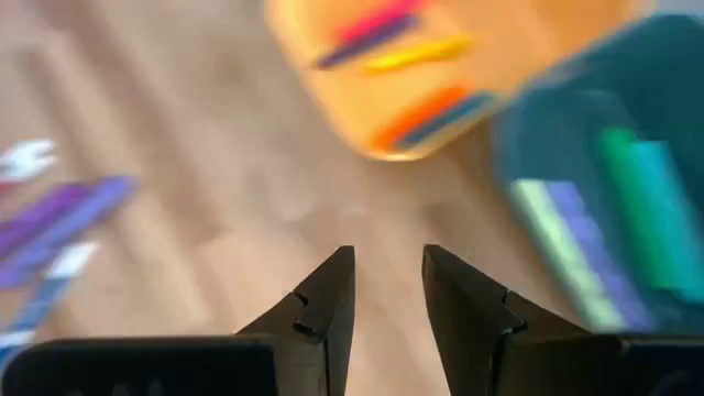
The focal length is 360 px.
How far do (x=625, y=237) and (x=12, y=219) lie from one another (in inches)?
18.62

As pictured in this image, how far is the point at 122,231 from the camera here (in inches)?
11.12

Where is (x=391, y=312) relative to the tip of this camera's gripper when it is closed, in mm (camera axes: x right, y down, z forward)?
(15, 69, 161)

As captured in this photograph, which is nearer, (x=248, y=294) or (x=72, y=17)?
(x=248, y=294)

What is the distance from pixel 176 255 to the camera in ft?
0.916

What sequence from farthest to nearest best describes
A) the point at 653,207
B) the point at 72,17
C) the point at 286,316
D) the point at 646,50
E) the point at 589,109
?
the point at 72,17 → the point at 589,109 → the point at 653,207 → the point at 646,50 → the point at 286,316

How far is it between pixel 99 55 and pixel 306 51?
178 millimetres

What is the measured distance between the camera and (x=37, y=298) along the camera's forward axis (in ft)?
0.911

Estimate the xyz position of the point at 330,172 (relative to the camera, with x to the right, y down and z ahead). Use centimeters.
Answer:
(-2.1, -2.0, 28.4)

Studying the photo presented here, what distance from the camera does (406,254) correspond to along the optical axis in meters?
0.275

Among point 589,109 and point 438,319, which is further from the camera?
point 589,109

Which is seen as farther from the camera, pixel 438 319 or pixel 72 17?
pixel 72 17

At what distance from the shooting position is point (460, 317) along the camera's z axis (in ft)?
0.248

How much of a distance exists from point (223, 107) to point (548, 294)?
0.967 feet

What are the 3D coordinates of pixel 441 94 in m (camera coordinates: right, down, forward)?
(0.067, -0.082, 0.282)

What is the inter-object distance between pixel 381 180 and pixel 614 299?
0.187 metres

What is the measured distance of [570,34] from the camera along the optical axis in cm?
26.1

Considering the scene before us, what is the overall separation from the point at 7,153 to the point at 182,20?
0.180 metres

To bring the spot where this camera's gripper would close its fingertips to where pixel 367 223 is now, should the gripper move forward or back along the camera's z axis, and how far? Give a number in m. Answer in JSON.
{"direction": "forward", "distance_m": 0.169}

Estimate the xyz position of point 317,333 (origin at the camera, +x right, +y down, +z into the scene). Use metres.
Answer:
(-0.007, 0.022, 0.058)

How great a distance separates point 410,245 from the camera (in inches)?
10.86

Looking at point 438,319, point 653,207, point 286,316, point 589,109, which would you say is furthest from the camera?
point 589,109

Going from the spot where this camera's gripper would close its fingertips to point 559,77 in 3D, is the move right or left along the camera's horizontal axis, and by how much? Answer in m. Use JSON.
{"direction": "right", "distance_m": 0.114}

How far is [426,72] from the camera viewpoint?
0.287 meters

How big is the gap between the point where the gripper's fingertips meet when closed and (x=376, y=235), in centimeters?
16.9

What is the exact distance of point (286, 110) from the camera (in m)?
0.290

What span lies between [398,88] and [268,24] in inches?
4.85
